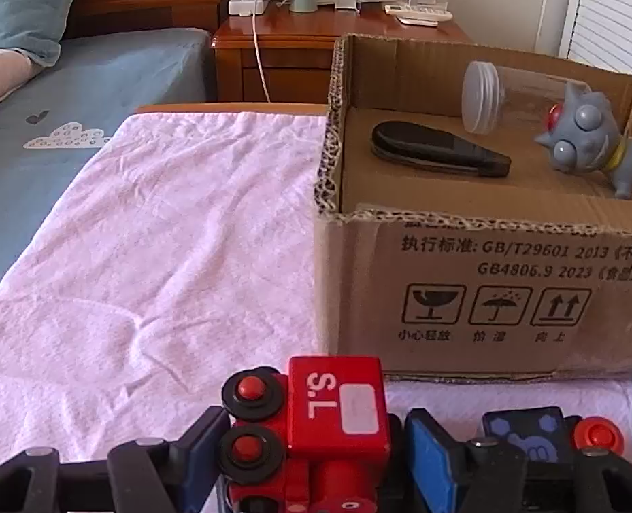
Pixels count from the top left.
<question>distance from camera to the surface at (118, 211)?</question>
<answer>28.6 cm</answer>
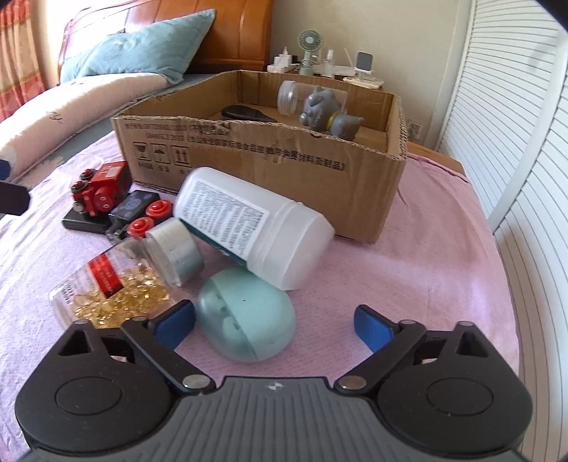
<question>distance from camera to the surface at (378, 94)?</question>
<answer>30.7 cm</answer>
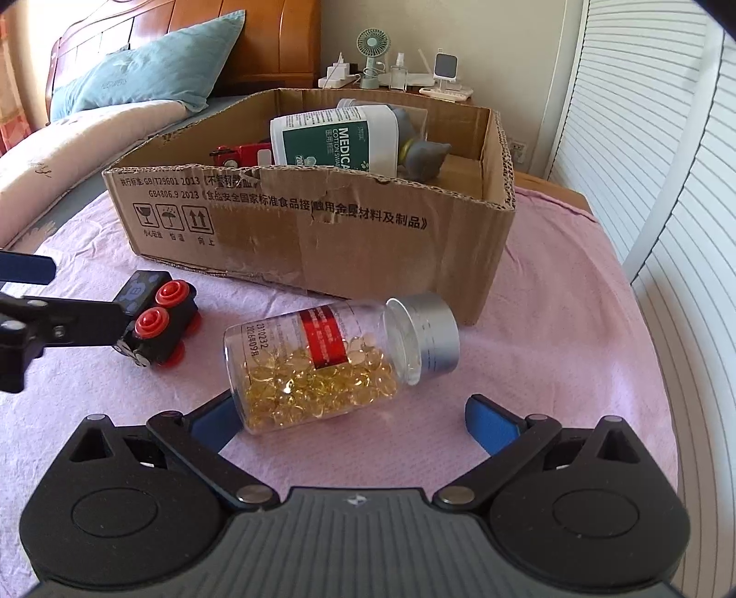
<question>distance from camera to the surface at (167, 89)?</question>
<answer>72.4 cm</answer>
